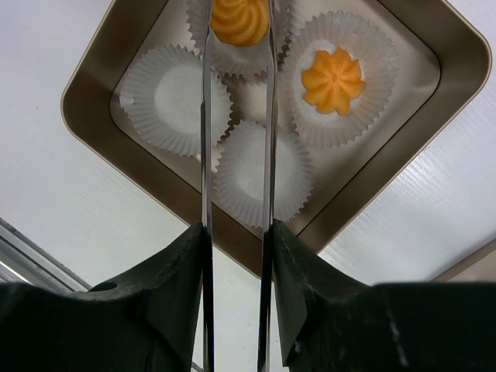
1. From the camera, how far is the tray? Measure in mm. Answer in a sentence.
The tray sits about 190 mm away.
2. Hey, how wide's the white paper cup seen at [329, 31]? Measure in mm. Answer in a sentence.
That'd be about 71 mm.
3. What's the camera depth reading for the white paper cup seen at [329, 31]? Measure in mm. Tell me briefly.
197 mm from the camera.
